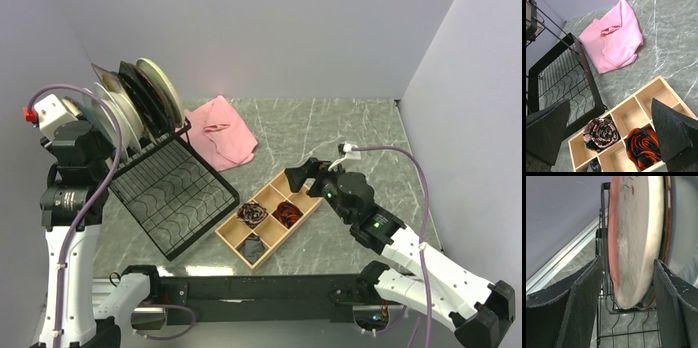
How far is the fingertip position from the dark-red-rimmed plate at <665, 193> (cm)? Return JSON. Answer: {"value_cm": 6.0}
How far is the fingertip position from the pink-cream plate at <636, 208> (cm)? Return JSON. Answer: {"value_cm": 5.9}
